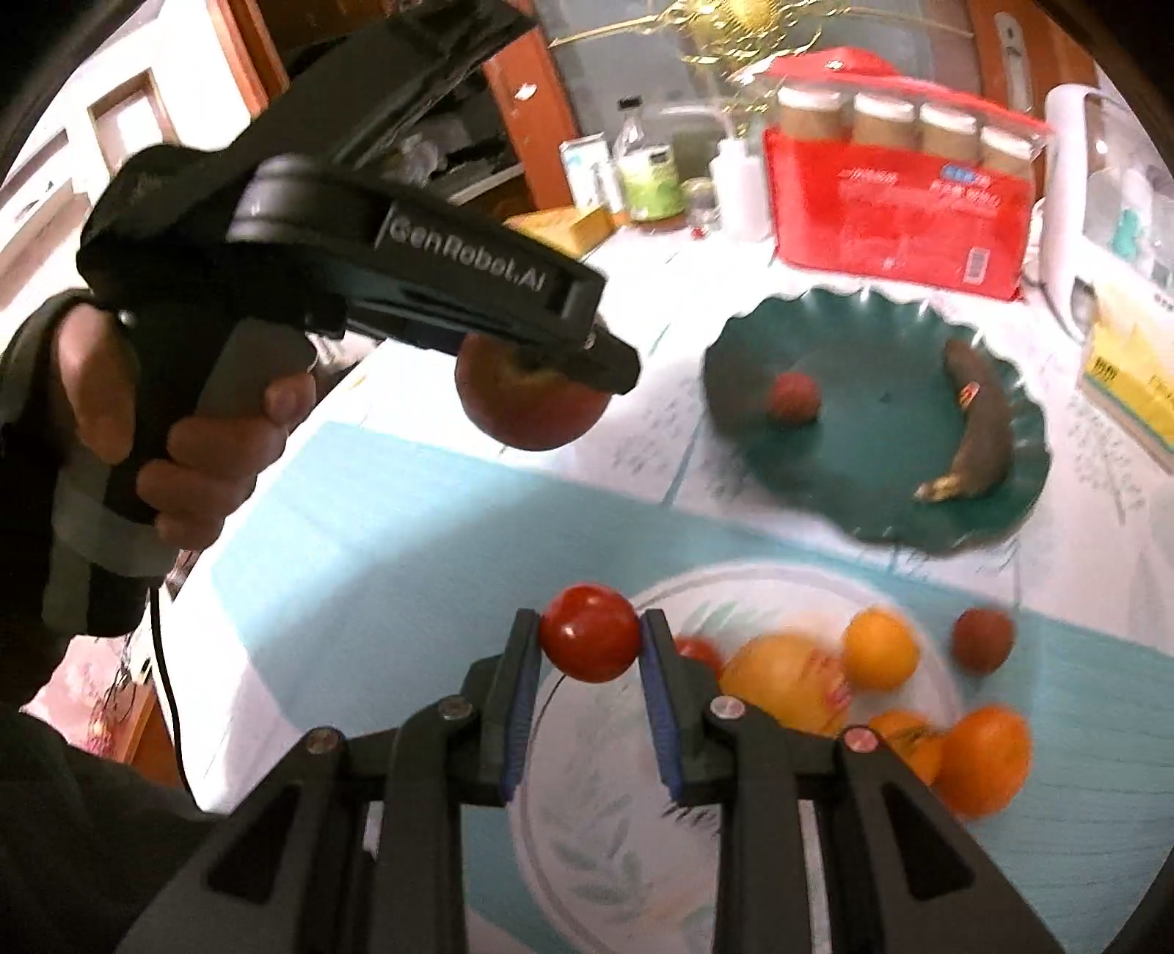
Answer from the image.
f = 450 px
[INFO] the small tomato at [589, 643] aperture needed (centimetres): 2.6
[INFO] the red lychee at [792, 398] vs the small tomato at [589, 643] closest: small tomato
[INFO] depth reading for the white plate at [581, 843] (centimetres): 15.0
